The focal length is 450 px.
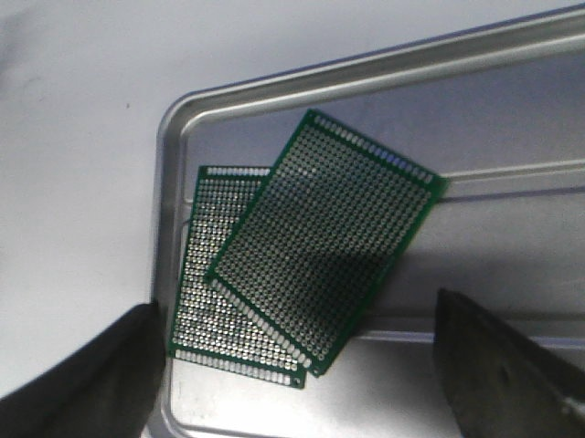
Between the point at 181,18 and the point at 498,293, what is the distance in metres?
0.187

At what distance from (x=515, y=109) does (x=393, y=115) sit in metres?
0.040

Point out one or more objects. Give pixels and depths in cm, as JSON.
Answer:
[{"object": "tray", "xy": [366, 77], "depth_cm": 17.2}]

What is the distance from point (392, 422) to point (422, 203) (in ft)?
0.236

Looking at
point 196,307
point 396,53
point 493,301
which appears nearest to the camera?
point 493,301

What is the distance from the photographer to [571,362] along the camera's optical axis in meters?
0.130

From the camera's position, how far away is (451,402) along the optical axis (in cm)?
10.7

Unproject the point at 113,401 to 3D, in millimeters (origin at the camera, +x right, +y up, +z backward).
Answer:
(-34, -37, -88)

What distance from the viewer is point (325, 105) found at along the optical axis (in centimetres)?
17.8

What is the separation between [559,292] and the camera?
13.5 cm

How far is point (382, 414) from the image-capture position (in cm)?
14.8

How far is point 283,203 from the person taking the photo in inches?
6.94

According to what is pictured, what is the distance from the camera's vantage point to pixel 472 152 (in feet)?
0.500

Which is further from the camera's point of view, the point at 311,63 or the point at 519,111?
the point at 311,63

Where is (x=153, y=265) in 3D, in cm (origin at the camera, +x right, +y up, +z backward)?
(-5.7, -2.4, -19.0)

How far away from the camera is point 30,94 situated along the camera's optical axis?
0.261m

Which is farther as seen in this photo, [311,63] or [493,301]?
[311,63]

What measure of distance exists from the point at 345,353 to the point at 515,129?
9.4cm
